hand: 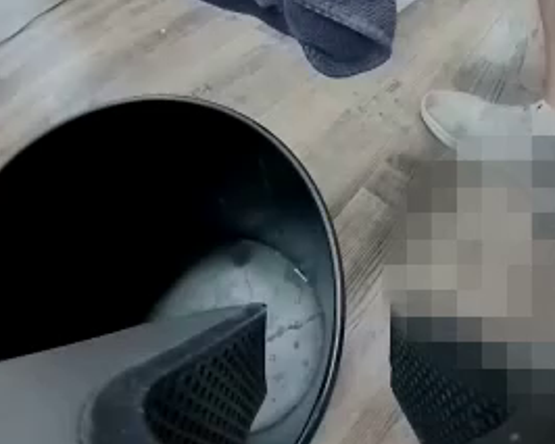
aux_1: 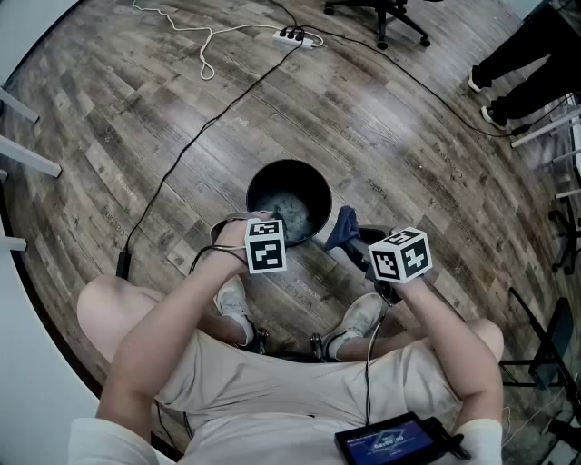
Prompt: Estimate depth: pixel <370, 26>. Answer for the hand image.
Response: roughly 4.0 inches

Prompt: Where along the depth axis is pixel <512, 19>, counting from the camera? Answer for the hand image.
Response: roughly 22.5 inches

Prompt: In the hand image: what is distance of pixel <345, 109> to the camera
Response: roughly 19.2 inches

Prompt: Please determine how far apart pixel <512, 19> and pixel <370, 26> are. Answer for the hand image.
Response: roughly 34.0 inches

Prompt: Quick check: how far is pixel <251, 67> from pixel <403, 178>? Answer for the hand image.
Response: roughly 13.6 inches

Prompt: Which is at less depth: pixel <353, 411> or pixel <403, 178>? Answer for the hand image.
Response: pixel <353, 411>

